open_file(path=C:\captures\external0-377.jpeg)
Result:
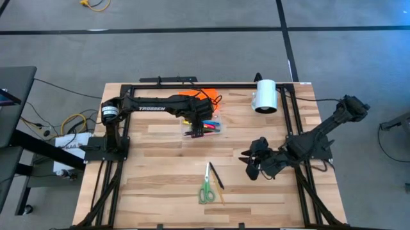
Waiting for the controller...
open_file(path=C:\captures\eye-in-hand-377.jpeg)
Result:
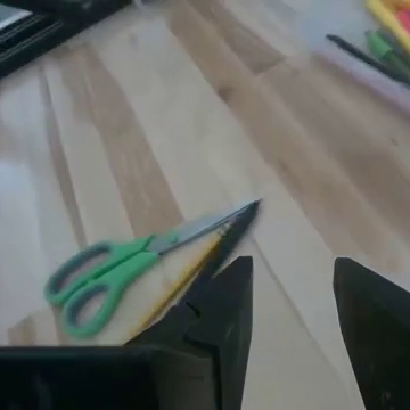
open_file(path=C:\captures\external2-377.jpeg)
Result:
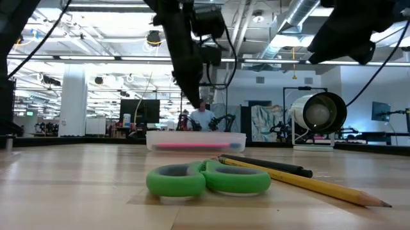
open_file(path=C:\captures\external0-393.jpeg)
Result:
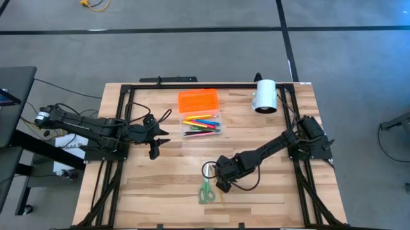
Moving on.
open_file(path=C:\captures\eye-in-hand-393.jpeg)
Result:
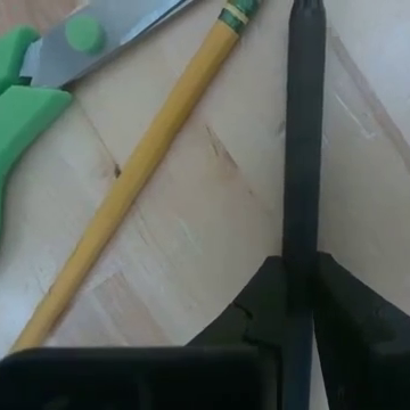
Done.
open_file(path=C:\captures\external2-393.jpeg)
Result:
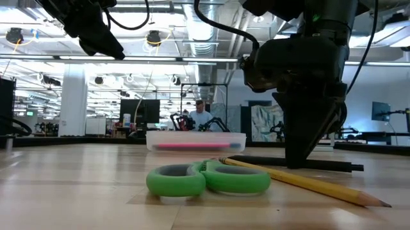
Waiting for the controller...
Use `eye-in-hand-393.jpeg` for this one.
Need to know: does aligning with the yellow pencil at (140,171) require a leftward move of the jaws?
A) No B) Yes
B)
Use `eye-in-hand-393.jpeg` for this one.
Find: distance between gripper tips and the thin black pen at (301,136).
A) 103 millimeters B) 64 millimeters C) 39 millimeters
C)
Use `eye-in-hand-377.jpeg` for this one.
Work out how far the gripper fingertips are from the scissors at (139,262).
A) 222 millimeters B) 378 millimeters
A)
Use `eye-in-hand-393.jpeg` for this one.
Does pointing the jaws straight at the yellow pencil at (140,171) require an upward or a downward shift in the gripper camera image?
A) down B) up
B)
